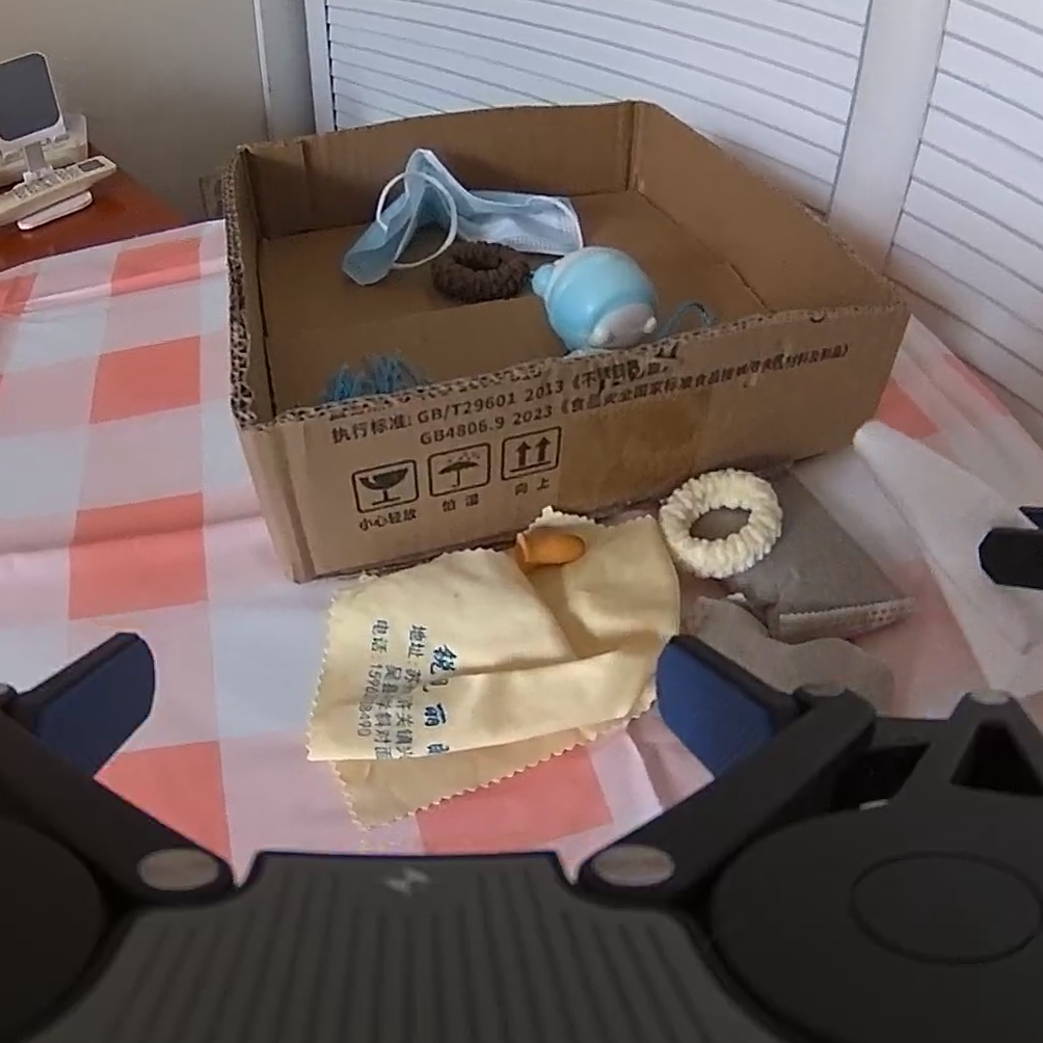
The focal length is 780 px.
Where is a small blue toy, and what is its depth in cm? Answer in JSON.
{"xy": [597, 301], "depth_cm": 29.9}
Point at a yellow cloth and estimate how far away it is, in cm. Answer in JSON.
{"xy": [478, 665], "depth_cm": 24.1}
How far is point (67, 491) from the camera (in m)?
0.310
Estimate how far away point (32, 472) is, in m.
0.319
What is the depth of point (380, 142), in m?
0.411
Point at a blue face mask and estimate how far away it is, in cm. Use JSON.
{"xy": [467, 218], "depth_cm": 40.0}
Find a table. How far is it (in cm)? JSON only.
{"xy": [83, 509], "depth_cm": 30.2}
